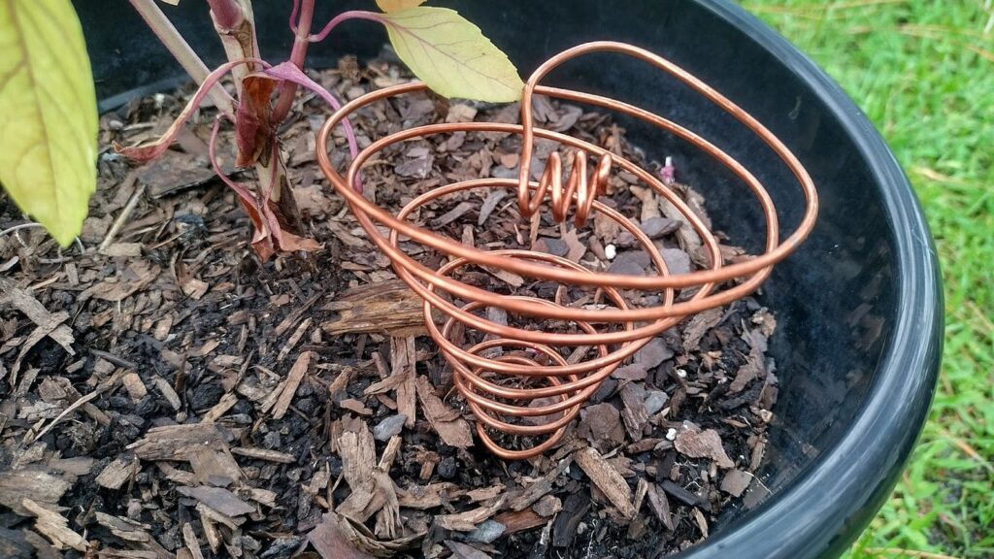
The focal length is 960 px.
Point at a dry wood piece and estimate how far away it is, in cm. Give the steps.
Location: (378, 311)
Endpoints: (325, 310), (422, 309)
Span in pixels = √((422 - 325)² + (310 - 309)²) = 97 px
Real span ≈ 2.8 cm
Distance from the camera = focal length × real span / span in pixels = 960 × 2.8 / 97 = 27.7 cm
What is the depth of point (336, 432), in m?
0.26
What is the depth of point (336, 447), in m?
0.26
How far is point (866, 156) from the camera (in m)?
0.25
